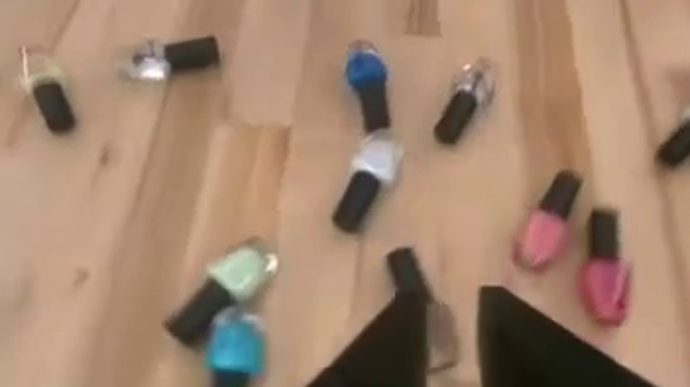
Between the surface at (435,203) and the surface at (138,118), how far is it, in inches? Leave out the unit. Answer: 7.4
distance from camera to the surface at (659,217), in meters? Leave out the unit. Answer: 0.353
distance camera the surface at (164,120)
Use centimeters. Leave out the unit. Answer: 39.6
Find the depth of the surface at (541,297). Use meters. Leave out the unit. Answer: 0.329
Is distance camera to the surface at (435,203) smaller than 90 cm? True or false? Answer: true
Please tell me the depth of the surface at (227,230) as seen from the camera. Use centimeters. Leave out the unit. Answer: 35.2
